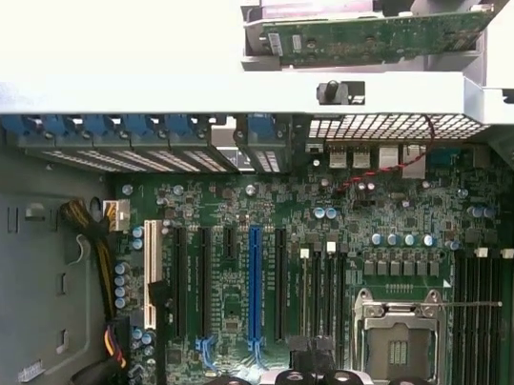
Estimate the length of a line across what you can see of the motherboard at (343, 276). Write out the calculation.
Real size ~ 31.7 cm
Opposite edges: (115, 276), (510, 276)
Apparent size = 510 - 115 = 395 px
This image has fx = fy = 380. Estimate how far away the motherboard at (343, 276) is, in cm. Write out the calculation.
Distance from the camera = focal length * real size / apparent size = 380 * 31.7 / 395 = 30.5 cm
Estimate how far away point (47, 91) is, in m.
0.15
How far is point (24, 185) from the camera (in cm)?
21.1
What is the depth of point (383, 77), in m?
0.15
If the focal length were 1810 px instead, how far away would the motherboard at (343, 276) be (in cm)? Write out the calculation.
Distance from the camera = focal length * real size / apparent size = 1810 * 31.7 / 395 = 145.3 cm
